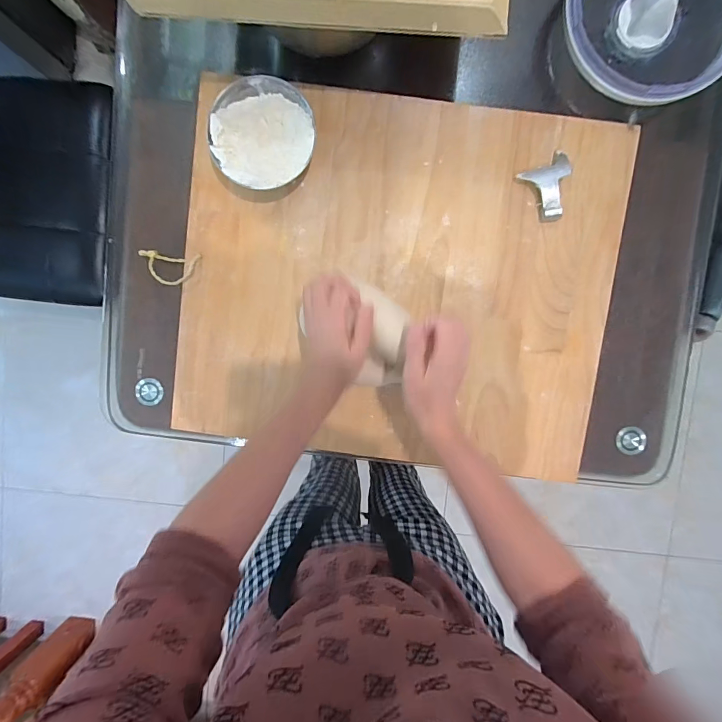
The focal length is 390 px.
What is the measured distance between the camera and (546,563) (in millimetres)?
368

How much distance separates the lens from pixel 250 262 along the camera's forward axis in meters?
0.56

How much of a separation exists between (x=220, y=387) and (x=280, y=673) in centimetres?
40.8

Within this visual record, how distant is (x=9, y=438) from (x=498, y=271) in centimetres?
158.8

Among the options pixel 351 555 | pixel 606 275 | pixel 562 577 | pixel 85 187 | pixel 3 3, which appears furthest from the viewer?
pixel 3 3

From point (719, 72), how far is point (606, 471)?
56.4cm

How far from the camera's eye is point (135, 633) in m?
0.24

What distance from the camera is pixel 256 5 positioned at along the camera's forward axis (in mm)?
404

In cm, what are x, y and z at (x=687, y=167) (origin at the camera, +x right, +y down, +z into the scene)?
(48.1, -28.5, 57.1)

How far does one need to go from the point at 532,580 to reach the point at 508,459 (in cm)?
22.3

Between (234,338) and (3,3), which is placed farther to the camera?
(3,3)

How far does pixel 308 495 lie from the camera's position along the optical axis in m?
0.73

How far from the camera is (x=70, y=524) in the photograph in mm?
1378

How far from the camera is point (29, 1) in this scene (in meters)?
1.08

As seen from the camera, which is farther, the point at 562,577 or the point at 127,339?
the point at 127,339

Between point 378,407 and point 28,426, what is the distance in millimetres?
1356

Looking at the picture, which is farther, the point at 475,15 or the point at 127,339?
the point at 127,339

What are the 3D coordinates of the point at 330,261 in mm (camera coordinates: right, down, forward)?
(-43, -143, 554)

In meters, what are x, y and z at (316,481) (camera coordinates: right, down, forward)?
(-0.091, 0.247, 0.793)

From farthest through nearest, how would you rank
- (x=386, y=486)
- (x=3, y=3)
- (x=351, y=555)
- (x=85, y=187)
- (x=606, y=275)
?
(x=3, y=3) > (x=85, y=187) > (x=386, y=486) > (x=606, y=275) > (x=351, y=555)

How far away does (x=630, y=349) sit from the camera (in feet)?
1.95

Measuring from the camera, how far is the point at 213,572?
1.011 feet

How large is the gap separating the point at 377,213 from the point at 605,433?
48.7cm
